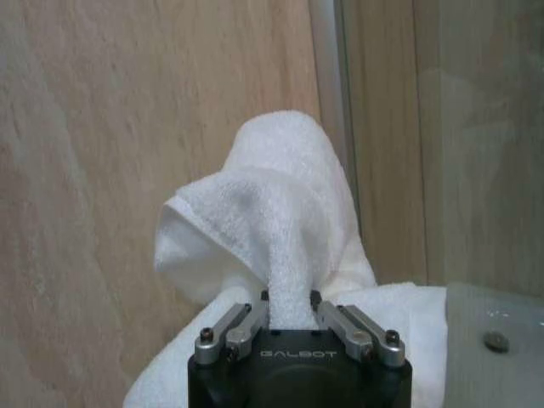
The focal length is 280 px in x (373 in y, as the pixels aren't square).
Of the point at (254, 267) and the point at (94, 282), the more distant from the viewpoint is the point at (94, 282).
Between the point at (294, 130) and the point at (177, 171), the distance is 12 centimetres.
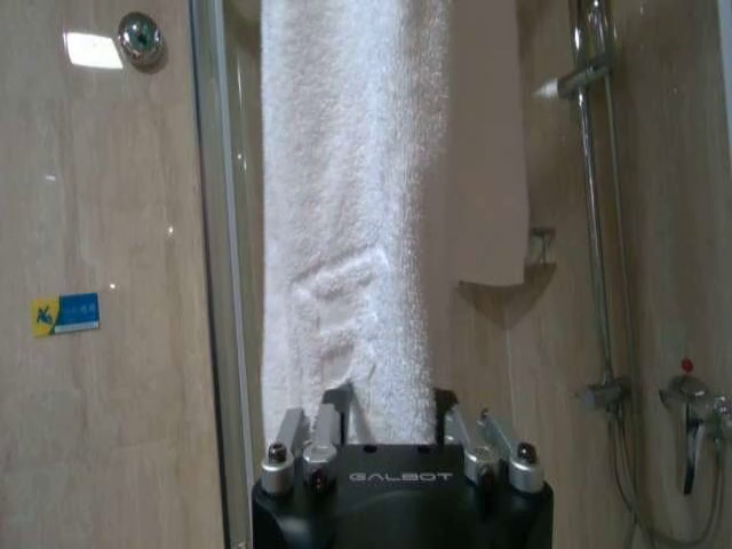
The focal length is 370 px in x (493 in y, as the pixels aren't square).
Of the point at (574, 508) and the point at (89, 347), the more distant from the viewpoint is the point at (574, 508).
Between the point at (577, 310) and the point at (610, 29), the distance is 45 centimetres.
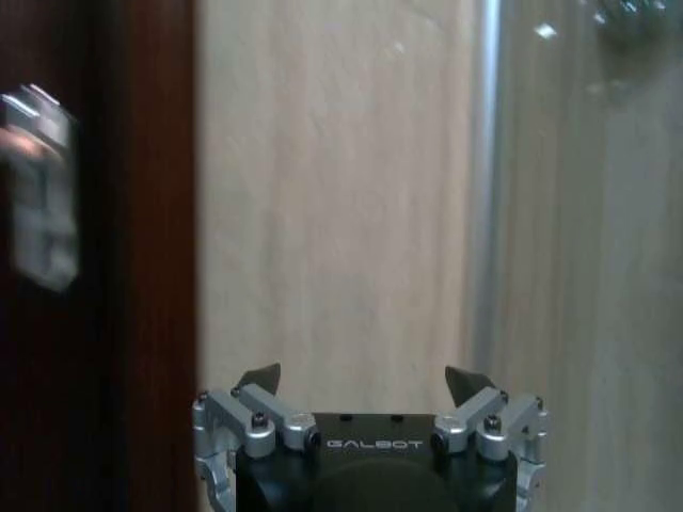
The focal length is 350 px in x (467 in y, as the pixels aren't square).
Of the point at (364, 75) and the point at (160, 387), the more distant from the viewpoint is the point at (364, 75).
Between the point at (164, 470) and the point at (156, 404), the distance is 5 centimetres.
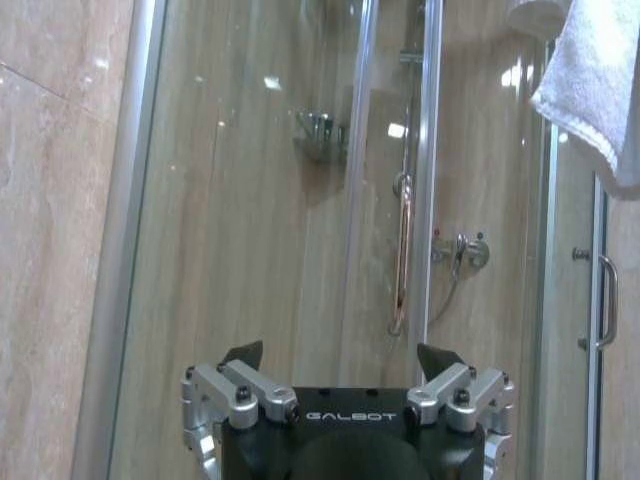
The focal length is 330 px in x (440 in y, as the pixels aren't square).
Of the point at (44, 37) and the point at (449, 193), the more distant from the viewpoint is the point at (449, 193).
Between the point at (44, 37) and the point at (55, 279), the distance is 23 centimetres.
